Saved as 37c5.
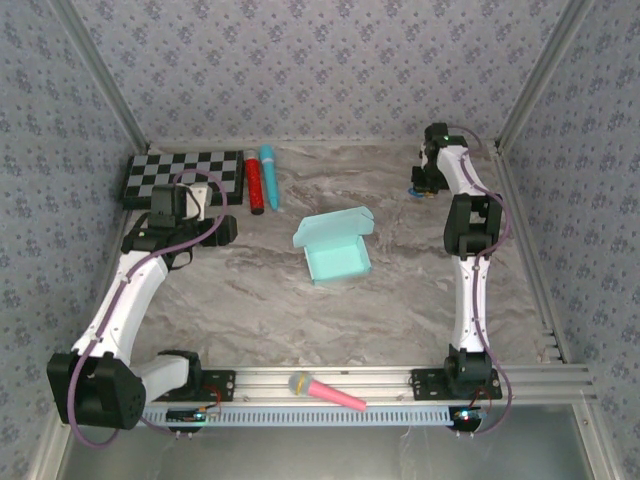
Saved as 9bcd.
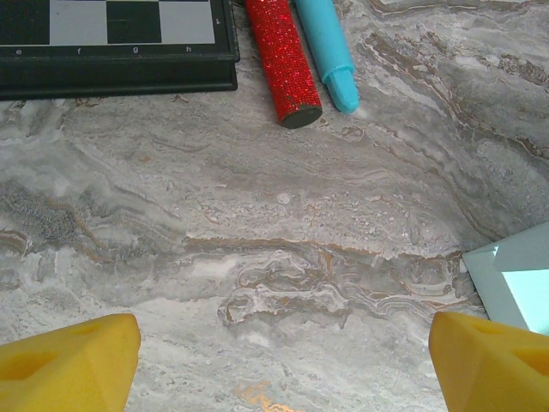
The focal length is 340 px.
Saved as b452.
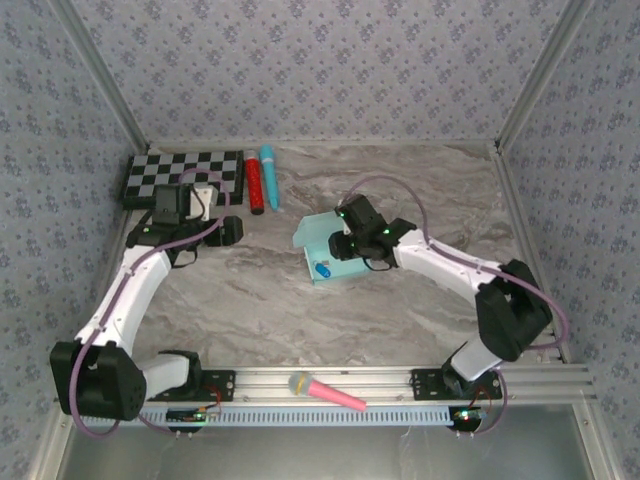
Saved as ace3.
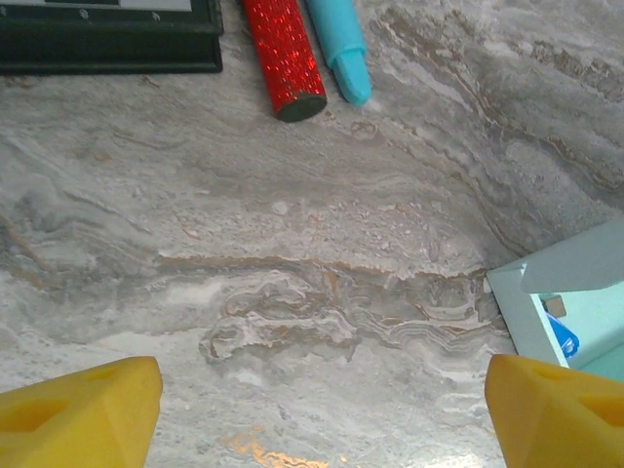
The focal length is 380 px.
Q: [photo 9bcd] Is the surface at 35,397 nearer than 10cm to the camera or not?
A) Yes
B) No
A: A
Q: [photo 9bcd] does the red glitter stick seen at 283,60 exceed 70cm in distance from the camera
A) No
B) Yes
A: A
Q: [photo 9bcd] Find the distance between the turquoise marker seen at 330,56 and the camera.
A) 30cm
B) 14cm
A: A
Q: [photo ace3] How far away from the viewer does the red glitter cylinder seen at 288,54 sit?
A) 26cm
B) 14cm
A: A
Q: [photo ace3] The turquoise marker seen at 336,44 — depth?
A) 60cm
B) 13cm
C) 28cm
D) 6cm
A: C
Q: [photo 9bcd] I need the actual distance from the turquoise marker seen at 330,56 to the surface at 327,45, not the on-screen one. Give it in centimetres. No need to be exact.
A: 1cm
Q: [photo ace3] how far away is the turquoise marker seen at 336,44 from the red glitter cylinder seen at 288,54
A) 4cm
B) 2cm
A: A
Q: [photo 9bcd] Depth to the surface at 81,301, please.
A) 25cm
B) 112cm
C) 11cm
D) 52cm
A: A
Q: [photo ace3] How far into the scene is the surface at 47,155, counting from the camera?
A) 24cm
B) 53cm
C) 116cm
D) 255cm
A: A
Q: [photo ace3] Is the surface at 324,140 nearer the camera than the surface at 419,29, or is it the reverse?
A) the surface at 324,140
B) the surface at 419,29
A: A
